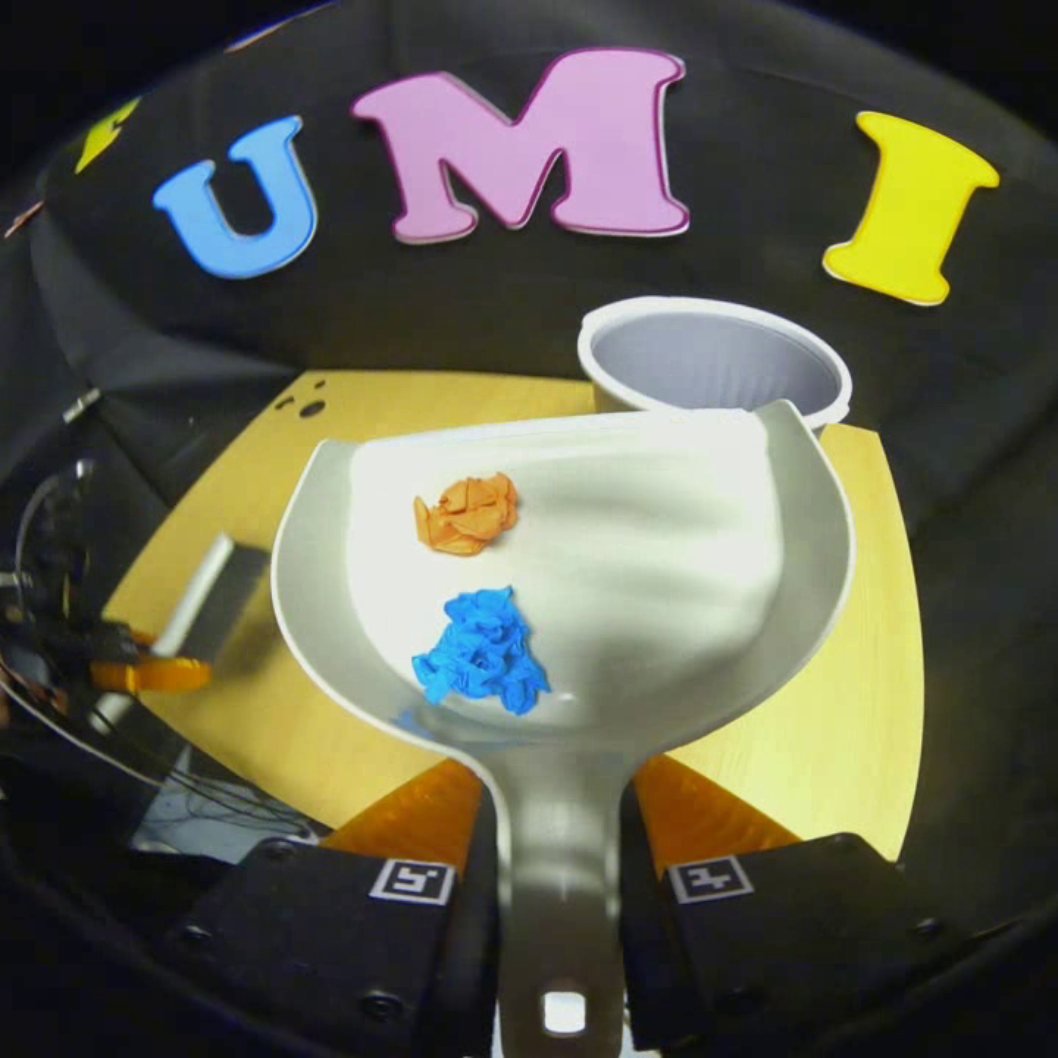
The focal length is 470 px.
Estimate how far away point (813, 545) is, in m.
0.137
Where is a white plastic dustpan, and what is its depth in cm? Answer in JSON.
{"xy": [641, 573], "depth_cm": 15.8}
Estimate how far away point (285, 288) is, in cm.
46.5
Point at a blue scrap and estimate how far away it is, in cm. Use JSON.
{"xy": [484, 650], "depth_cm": 14.8}
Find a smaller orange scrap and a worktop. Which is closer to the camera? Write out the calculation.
Smaller orange scrap: pixel (465, 513), depth ≈ 16.9 cm
Worktop: pixel (863, 704), depth ≈ 30.5 cm
Depths: 16.9 < 30.5
Answer: smaller orange scrap
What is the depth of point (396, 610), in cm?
16.2
